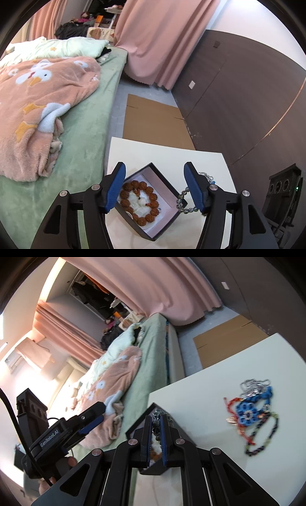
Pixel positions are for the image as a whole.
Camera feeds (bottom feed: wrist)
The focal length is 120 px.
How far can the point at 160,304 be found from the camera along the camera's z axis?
1.212 meters

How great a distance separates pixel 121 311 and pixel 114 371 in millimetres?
2025

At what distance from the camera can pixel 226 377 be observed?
0.740ft

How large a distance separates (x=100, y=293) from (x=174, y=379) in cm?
220.3

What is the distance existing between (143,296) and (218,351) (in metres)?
1.119

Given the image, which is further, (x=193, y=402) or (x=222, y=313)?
(x=222, y=313)

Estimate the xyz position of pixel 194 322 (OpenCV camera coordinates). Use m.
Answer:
(0.559, -0.934, 1.405)

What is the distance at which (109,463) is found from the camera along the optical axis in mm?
63

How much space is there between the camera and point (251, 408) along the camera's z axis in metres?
0.144

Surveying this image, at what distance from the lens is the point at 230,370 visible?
225 mm

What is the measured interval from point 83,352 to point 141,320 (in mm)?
1273

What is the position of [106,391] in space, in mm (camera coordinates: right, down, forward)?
(-226, 11, 518)

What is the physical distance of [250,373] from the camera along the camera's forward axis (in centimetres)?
18.4

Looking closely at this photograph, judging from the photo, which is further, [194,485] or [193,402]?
[193,402]

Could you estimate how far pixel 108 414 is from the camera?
42.6cm

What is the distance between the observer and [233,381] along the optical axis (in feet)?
0.685

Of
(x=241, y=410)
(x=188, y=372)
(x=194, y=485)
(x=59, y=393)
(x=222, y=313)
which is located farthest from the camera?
(x=59, y=393)
